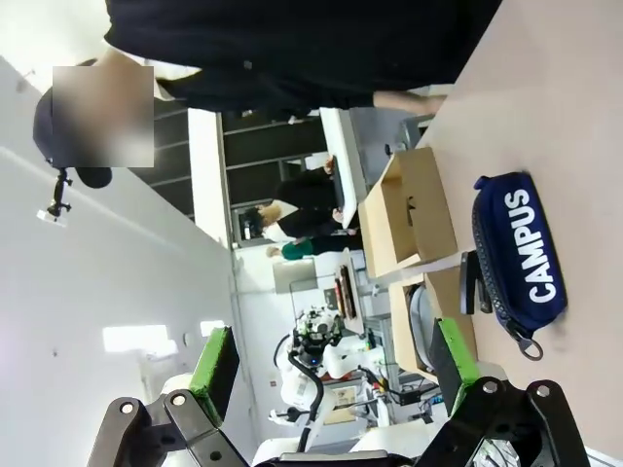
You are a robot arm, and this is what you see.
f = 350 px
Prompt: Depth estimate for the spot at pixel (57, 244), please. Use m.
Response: Approx. 1.82m.

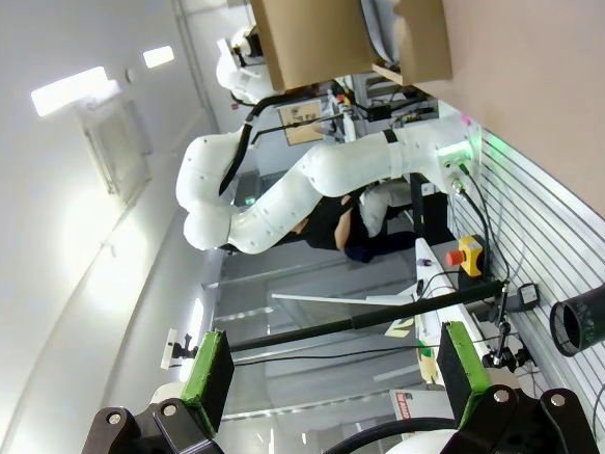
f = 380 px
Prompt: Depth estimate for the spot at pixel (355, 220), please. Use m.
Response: Approx. 3.11m.

